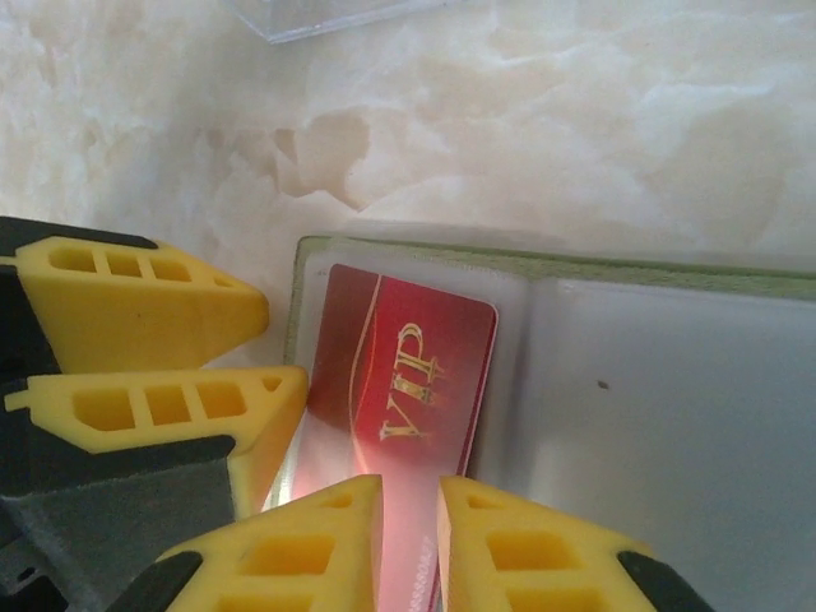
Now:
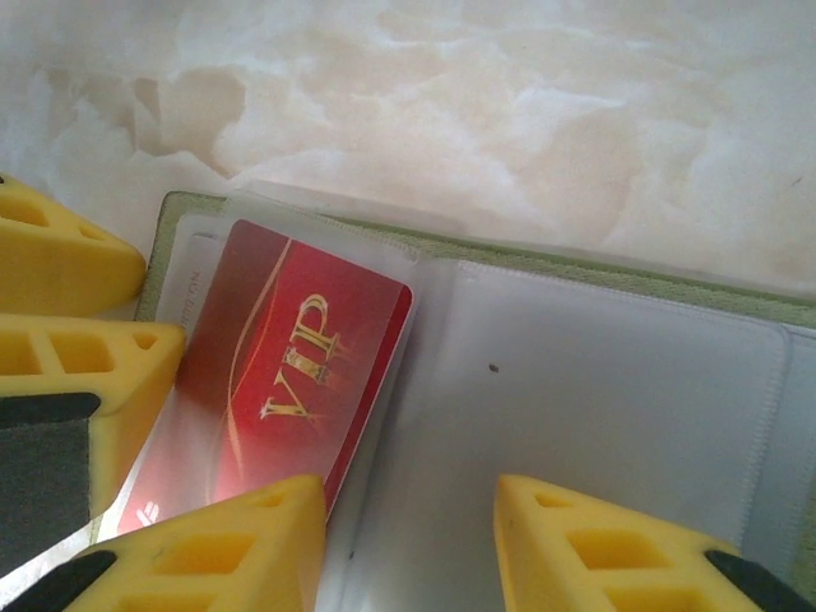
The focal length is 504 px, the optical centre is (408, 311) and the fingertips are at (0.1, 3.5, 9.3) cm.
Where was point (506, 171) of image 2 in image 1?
[635, 179]
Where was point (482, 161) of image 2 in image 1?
[608, 171]
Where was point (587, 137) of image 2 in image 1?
[726, 131]
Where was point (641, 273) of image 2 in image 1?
[776, 273]
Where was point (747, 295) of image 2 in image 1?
out of view
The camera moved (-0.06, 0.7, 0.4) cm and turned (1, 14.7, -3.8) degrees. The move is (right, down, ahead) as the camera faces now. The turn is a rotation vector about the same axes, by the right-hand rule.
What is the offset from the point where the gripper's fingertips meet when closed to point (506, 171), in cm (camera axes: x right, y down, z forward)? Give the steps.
Match in image 1: (635, 179)
Lens distortion: small
Corrected for the turn = (635, 179) rotated by (-1, -14.7, 3.8) degrees = (499, 208)
Parallax in y = 208 − 171 = 37 px
Pixels from centre = 208 − 311 = -103 px
Depth = (focal length × move down − pixels from centre × move ahead) / parallax = (504 × 0.7 − (-103) × 0.4) / 37 = (352.8 − (-41.2)) / 37 = 394 / 37 = 10.6 cm
Right of the camera = (x − centre x) × depth / focal length = (506 − 408) × 10.6 / 504 = 2.1 cm
Down from the camera = (y − centre y) × depth / focal length = (171 − 311) × 10.6 / 504 = -2.9 cm
From the fingertips = (right, down, depth) − fingertips = (2.1, -2.9, 10.6) − (0.1, 3.5, 9.3) = (2.0, -6.4, 1.3) cm
Would the fingertips close on that exact spot? no
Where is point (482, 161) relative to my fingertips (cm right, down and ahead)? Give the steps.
Match in image 1: (608, 171)
Lens distortion: small
Corrected for the turn = (608, 171) rotated by (-1, -14.7, 3.8) degrees = (477, 198)
Parallax in y = 198 − 161 = 37 px
Pixels from centre = 198 − 311 = -113 px
Depth = (focal length × move down − pixels from centre × move ahead) / parallax = (504 × 0.7 − (-113) × 0.4) / 37 = (352.8 − (-45.2)) / 37 = 398 / 37 = 10.8 cm
Right of the camera = (x − centre x) × depth / focal length = (482 − 408) × 10.8 / 504 = 1.6 cm
Down from the camera = (y − centre y) × depth / focal length = (161 − 311) × 10.8 / 504 = -3.2 cm
From the fingertips = (right, down, depth) − fingertips = (1.6, -3.2, 10.8) − (0.1, 3.5, 9.3) = (1.5, -6.7, 1.5) cm
Would the fingertips close on that exact spot? no
